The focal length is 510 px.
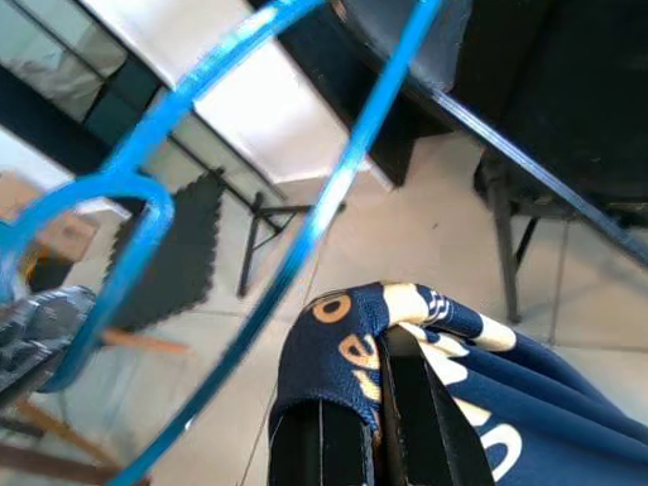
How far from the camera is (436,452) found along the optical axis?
64 mm

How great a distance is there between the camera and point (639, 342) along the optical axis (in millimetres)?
802

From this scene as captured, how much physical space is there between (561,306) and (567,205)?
1.416ft

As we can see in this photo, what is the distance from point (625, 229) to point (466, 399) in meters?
0.512

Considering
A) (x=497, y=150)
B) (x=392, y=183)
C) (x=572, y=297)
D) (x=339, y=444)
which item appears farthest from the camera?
(x=392, y=183)

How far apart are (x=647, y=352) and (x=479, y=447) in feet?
2.888

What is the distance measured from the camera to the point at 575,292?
0.885 meters

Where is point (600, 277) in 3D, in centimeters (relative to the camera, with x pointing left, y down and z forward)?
(-47.4, 5.9, 87.8)

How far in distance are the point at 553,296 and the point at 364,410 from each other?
35.82 inches

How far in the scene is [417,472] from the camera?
0.217 ft

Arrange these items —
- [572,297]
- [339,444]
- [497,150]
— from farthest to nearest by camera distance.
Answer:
1. [572,297]
2. [497,150]
3. [339,444]

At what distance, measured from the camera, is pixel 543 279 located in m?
0.915

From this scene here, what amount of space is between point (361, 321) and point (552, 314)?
87.9 centimetres

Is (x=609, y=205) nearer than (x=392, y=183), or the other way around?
(x=609, y=205)

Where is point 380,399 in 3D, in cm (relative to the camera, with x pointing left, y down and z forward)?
(-0.9, 2.5, 8.0)

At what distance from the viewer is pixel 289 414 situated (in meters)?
0.079

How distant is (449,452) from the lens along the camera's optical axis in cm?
6.0

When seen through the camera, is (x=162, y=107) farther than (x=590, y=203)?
No

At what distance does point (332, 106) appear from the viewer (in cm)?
108.6

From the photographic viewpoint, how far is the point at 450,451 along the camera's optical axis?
0.060 metres

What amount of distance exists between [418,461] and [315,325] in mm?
37

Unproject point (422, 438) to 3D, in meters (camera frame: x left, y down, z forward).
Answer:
(-0.014, 0.027, 0.070)

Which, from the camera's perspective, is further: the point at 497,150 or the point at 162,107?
the point at 497,150
